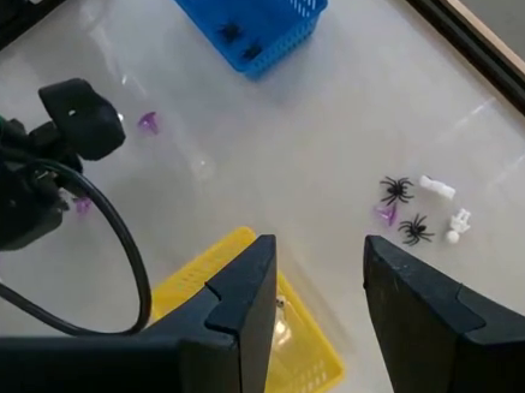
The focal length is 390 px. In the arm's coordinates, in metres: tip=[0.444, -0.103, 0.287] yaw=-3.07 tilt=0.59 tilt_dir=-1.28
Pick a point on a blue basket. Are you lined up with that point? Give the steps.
Blue basket: at (248, 19)
Spot straight below the gripper: (345, 273)
Error right in the image ≈ -0.100 m
Error up in the image ≈ 0.279 m
Image right, in the arm's axes = (cos(yaw), sin(yaw)) = (cos(-3.07), sin(-3.07)) = (-0.997, -0.072)
Image up, in the arm's axes = (-sin(yaw), cos(yaw)) = (0.072, -0.997)
Move = error right × image right + error up × image up = -0.100 × (-0.997, -0.072) + 0.279 × (0.072, -0.997) = (0.120, -0.271) m
New position = tip + move = (0.444, -0.103) + (0.120, -0.271) = (0.564, -0.374) m
Distance to move = √(0.120² + (-0.271)²) = 0.296 m
Lined up (within 0.02 m)? 0.296 ≥ 0.02, so no
